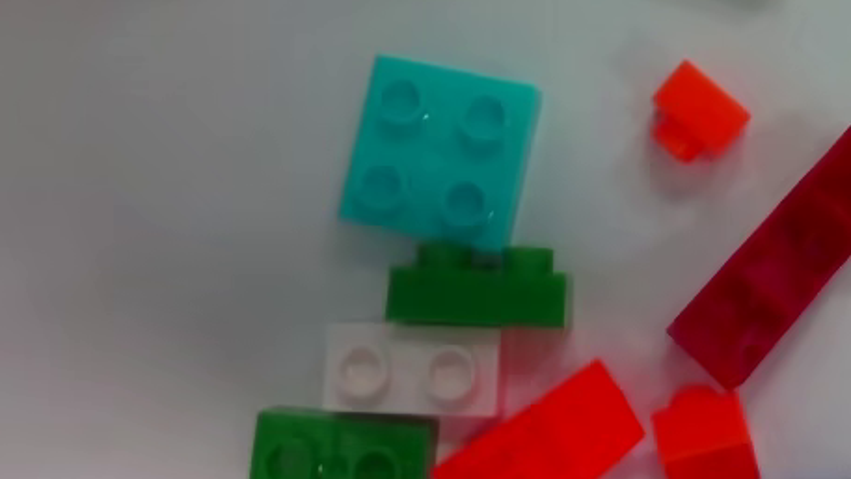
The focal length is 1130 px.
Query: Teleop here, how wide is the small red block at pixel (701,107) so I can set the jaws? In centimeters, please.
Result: 1.6
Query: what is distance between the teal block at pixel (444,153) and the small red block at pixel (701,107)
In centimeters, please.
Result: 4.7
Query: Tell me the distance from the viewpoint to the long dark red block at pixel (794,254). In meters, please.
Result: 0.195
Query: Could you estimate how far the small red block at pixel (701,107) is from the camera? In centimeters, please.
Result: 19.5
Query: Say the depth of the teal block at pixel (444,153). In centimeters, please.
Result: 20.3
